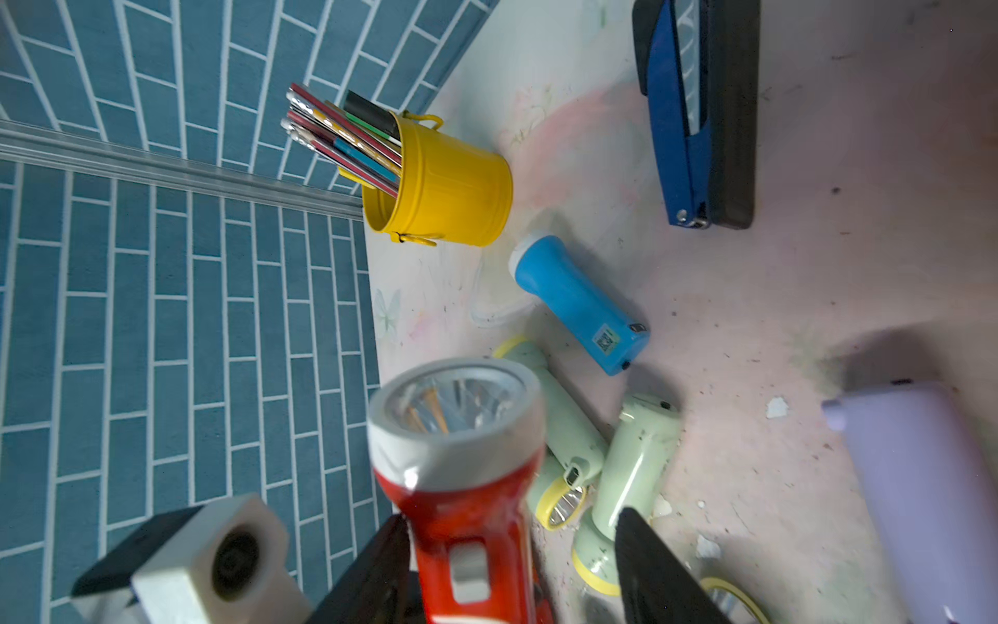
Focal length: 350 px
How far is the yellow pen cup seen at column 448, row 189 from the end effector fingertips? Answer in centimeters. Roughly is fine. Estimated at 27 cm.
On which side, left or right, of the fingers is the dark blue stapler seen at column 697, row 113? Pretty sure it's right.
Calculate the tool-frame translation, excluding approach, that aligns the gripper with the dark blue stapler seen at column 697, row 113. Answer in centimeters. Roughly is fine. It's 10 cm to the right and 10 cm up in the gripper's frame.
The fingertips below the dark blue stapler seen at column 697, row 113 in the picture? Yes.
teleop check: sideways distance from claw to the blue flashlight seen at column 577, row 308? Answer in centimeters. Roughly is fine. Roughly 5 cm to the right.
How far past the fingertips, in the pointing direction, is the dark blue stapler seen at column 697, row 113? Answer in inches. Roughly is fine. About 6 in.
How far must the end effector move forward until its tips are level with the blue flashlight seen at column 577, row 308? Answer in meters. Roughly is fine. It's 0.17 m.
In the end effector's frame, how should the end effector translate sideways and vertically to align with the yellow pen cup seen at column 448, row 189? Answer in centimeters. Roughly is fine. The in-plane displacement from the gripper axis to the yellow pen cup seen at column 448, row 189 amounts to 5 cm to the left and 5 cm up.
